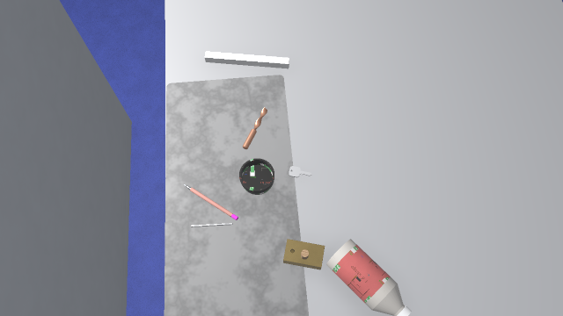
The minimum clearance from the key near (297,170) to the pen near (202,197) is 13.3 cm.
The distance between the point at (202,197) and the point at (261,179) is 12.1 cm.
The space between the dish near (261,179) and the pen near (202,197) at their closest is 5.2 cm.
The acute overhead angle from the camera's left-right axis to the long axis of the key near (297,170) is 12 deg.
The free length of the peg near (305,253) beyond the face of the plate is 2.0 cm.
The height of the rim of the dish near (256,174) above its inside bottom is 2.2 cm.
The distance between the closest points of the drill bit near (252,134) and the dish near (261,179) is 3.6 cm.
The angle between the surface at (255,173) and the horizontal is 0 deg.
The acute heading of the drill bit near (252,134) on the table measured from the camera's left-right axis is 66 deg.
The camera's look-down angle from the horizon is 66 deg.
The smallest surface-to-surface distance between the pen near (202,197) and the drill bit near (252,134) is 12.7 cm.
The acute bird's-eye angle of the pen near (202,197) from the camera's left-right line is 33 deg.
